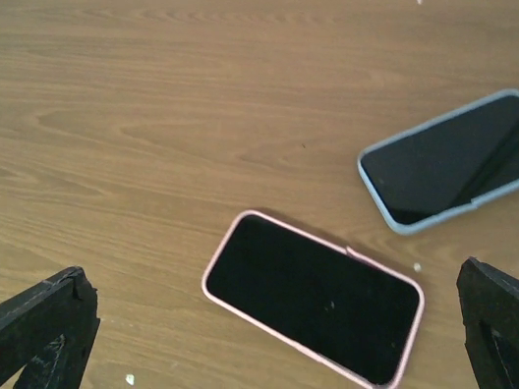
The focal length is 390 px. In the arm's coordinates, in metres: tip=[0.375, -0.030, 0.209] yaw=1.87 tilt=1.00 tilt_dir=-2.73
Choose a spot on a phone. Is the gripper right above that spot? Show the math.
Phone: at (345, 309)
Where the gripper would land: (329, 344)
Gap right in the picture ~ 0.013 m
Gap up in the picture ~ 0.021 m
Picture right, in the arm's axes = (cos(yaw), sin(yaw)) = (cos(1.87), sin(1.87)) = (-0.295, 0.956)
Picture up, in the arm's axes = (-sin(yaw), cos(yaw)) = (-0.956, -0.295)
Move = gap right * picture right + gap up * picture up = 0.013 * (-0.295, 0.956) + 0.021 * (-0.956, -0.295) = (-0.024, 0.006) m
Target = tip + move = (0.375, -0.030) + (-0.024, 0.006) = (0.351, -0.024) m
Length of the move = sqrt((-0.024)**2 + 0.006**2) = 0.025 m
Lined up (within 0.02 m)? 0.025 >= 0.02, so no
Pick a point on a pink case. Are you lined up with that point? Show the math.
Pink case: at (349, 251)
Where the gripper would land: (329, 344)
Gap right in the picture ~ 0.020 m
Gap up in the picture ~ 0.060 m
Picture right, in the arm's axes = (cos(yaw), sin(yaw)) = (cos(1.87), sin(1.87)) = (-0.295, 0.956)
Picture up, in the arm's axes = (-sin(yaw), cos(yaw)) = (-0.956, -0.295)
Move = gap right * picture right + gap up * picture up = 0.020 * (-0.295, 0.956) + 0.060 * (-0.956, -0.295) = (-0.063, 0.001) m
Target = tip + move = (0.375, -0.030) + (-0.063, 0.001) = (0.312, -0.029) m
Length of the move = sqrt((-0.063)**2 + 0.001**2) = 0.063 m
Lined up (within 0.02 m)? 0.063 >= 0.02, so no
